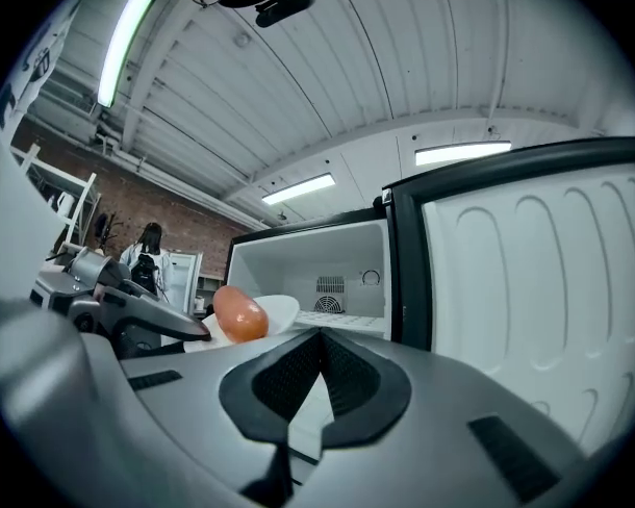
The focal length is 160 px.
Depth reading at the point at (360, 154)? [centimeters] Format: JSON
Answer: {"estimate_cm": 178}
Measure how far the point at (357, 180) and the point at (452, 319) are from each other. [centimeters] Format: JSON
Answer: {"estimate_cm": 253}
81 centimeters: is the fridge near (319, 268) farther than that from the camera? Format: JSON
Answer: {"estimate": false}
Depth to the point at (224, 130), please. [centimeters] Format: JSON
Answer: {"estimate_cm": 145}
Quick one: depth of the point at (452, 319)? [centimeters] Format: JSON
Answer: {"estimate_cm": 10}
